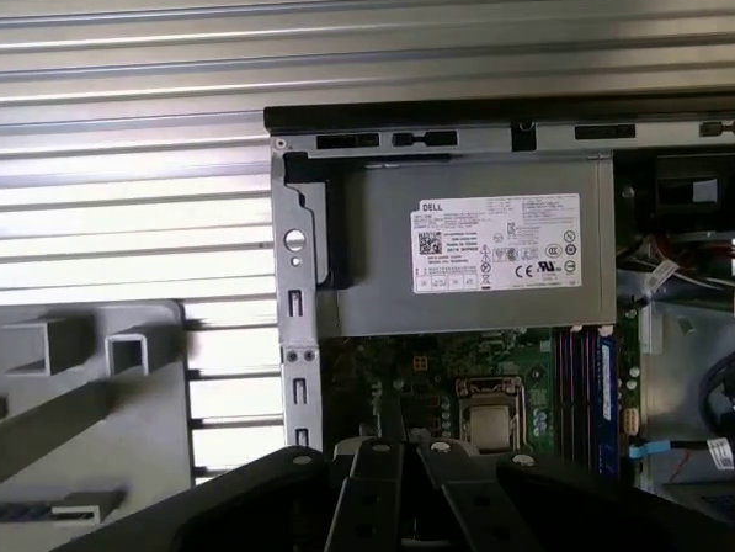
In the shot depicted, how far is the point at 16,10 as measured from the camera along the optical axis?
36.5 centimetres

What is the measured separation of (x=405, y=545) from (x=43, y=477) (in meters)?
0.40

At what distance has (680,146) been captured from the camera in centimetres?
21.5

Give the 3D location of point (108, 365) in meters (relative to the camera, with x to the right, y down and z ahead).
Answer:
(-0.181, 0.062, 0.335)

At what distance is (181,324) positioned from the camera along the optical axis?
377 millimetres

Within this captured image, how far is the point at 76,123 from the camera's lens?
0.37 m

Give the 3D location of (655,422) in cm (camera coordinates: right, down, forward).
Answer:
(23.2, 11.7, 38.8)

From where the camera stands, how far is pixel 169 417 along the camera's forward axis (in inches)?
14.83

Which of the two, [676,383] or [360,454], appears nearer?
[360,454]

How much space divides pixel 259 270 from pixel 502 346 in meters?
0.20

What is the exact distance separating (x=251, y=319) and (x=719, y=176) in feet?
1.01

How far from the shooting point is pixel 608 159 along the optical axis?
0.731 feet

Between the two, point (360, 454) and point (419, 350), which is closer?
point (360, 454)

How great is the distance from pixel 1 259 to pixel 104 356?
0.368ft

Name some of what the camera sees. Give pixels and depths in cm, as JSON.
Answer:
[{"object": "dark narrow strip", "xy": [36, 514], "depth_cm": 36.4}, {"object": "processor socket", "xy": [493, 426], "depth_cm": 36.6}]

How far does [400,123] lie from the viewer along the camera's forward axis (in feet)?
0.69

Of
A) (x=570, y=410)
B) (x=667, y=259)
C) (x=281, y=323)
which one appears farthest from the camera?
(x=570, y=410)

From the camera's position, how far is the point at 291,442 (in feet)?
0.69
